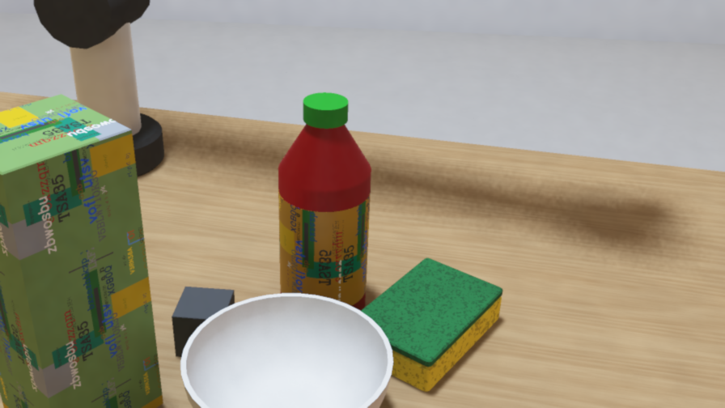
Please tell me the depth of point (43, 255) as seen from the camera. 0.413 metres.
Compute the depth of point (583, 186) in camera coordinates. 0.798 metres.
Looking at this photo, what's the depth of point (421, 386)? 0.537 metres.
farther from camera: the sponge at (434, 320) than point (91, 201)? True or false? True.
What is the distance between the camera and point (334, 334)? 0.541 metres.
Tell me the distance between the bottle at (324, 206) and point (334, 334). 0.085 metres.
